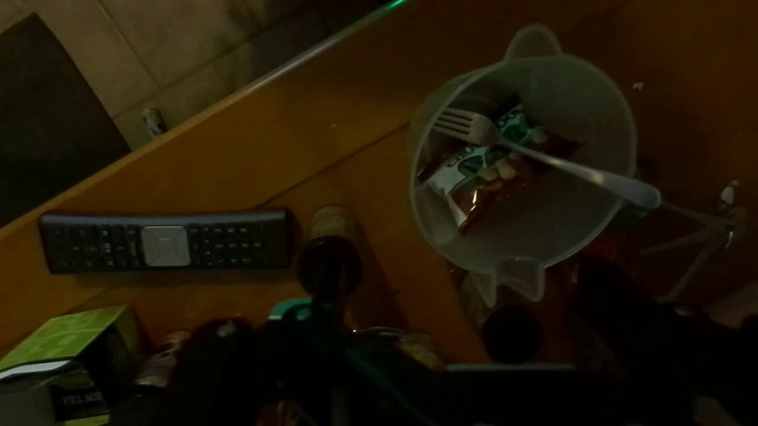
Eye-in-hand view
- For my lab report, what is the width of the remote? Answer in a sentence.
- A grasp on the remote requires a jaw opening of about 4.3 cm.
- Q: distance between the remote at (166, 242) and the shiny snack packet at (473, 183)? Reply in plain English.
- Straight-line distance, the remote to the shiny snack packet: 24.7 cm.
- Longest visible extent of the remote? Answer in a sentence.
- Physically, the remote is about 19.2 cm in length.
- Check which of the shiny snack packet and the fork is farther from the camera. Answer in a sentence.
- Comparing how far the shiny snack packet and the fork are from the camera, the farther is the shiny snack packet.
